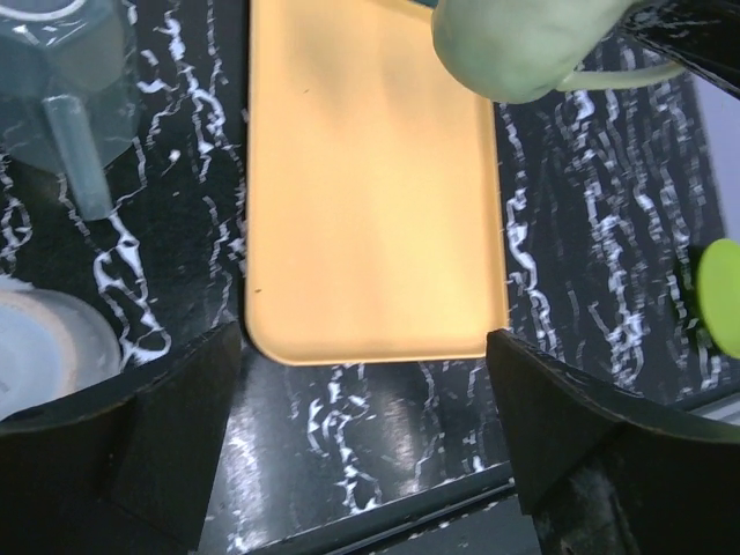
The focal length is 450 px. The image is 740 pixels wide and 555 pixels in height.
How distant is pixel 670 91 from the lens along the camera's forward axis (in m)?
0.598

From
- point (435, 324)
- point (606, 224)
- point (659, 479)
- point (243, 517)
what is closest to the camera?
point (659, 479)

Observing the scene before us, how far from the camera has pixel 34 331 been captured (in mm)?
169

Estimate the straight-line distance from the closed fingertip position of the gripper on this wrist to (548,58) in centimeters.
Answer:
15.9

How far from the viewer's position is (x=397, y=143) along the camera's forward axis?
37.4 centimetres

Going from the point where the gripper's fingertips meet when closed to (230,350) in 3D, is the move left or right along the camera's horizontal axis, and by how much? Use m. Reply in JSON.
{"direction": "left", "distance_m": 0.041}

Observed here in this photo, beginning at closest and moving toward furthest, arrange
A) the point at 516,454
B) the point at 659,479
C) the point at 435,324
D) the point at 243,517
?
the point at 659,479 → the point at 516,454 → the point at 243,517 → the point at 435,324

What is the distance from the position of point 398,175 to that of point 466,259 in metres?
0.093

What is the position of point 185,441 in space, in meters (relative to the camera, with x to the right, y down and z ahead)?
(-0.043, 0.037, 0.104)

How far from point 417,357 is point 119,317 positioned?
205 mm

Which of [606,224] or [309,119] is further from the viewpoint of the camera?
[606,224]

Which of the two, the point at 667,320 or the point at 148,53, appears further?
the point at 667,320

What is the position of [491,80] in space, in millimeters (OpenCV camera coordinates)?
(60, -101, 224)

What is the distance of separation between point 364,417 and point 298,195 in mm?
168

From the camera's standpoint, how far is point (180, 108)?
0.983 feet

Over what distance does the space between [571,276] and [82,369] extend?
1.381 feet

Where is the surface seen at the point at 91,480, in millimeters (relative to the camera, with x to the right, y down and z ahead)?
(-43, 30, 68)

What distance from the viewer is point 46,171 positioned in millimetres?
259

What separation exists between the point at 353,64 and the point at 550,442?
1.130 ft

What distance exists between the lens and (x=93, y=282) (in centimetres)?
26.2

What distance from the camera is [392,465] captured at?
0.334 meters

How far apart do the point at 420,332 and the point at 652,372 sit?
1.014 feet

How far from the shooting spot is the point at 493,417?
38.3cm

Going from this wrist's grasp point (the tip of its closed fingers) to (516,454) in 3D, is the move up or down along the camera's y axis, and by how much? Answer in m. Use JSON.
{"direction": "down", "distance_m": 0.028}

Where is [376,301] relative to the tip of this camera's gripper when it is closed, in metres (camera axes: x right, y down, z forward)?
(0.005, -0.004, 0.195)

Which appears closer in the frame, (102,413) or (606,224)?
(102,413)

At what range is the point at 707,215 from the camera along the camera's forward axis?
59.4cm
